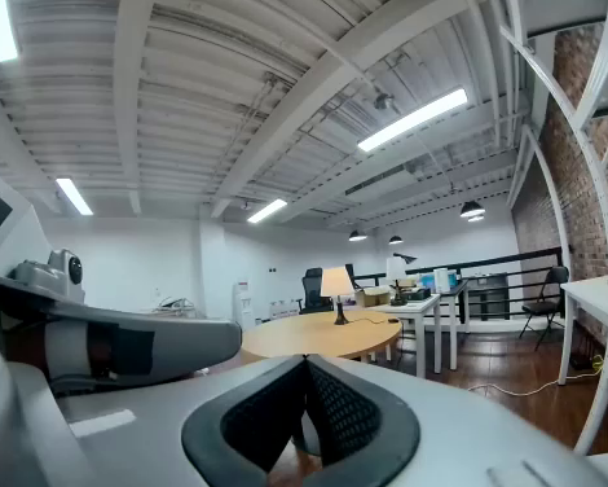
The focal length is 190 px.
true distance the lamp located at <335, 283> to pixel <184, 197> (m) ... 4.02
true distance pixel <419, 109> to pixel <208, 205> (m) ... 4.27
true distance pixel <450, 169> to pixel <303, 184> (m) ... 3.28
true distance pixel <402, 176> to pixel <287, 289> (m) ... 3.95
